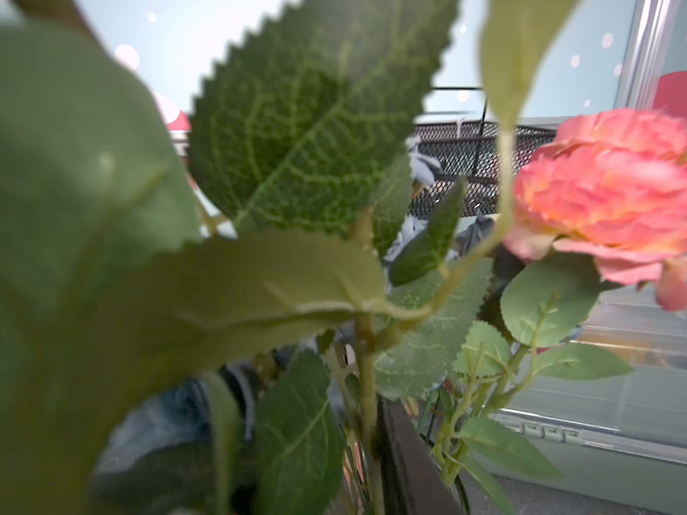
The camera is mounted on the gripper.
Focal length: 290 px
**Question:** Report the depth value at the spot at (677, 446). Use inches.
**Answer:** About 12.4 inches.

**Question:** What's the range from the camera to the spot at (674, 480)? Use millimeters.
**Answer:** The spot at (674, 480) sits about 319 millimeters away.

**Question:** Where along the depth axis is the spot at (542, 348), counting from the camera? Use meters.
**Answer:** I'd say 0.145 meters.

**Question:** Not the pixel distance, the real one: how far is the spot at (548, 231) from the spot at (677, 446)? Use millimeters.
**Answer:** I get 381 millimeters.

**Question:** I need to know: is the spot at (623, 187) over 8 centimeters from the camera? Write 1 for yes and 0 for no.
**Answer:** 1

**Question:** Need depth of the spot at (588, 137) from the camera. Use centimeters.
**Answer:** 15.6 centimeters from the camera.

